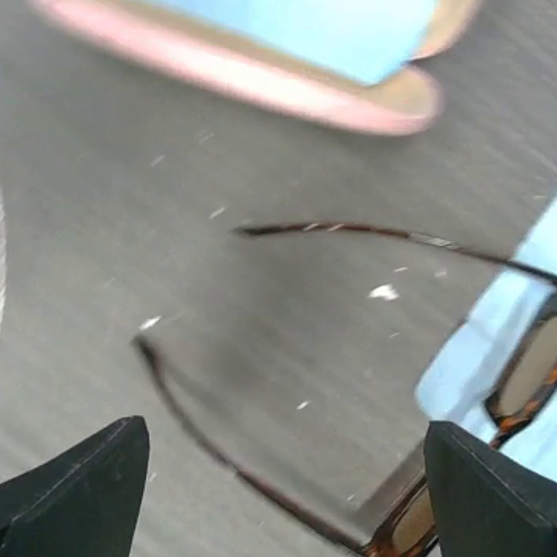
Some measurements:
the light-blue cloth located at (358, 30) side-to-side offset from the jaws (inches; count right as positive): 1.1
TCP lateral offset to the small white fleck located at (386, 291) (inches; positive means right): 1.7
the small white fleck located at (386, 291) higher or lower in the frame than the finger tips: higher
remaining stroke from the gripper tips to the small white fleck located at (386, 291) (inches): 4.7
